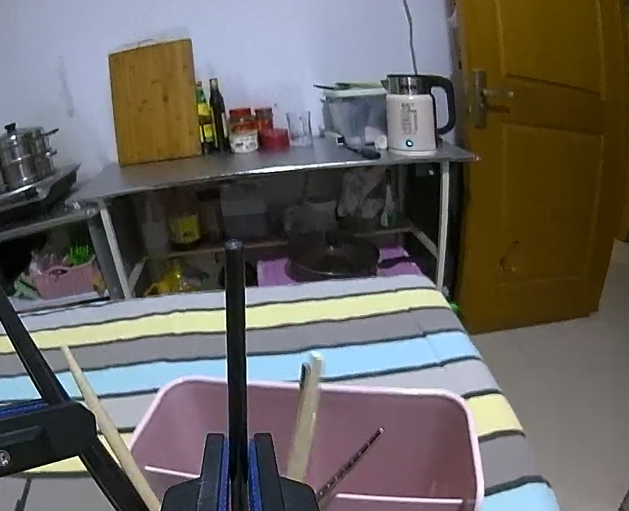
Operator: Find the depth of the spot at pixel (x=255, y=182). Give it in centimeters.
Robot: 153.0 cm
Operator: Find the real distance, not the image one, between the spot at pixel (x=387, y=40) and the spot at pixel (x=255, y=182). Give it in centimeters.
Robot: 75.7 cm
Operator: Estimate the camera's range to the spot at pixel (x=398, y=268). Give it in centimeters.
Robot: 138.0 cm
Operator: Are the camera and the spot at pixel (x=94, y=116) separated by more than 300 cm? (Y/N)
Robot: N
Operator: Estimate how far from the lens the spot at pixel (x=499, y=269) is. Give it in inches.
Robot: 60.1 in
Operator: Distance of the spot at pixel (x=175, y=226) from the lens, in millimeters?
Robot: 1484 mm
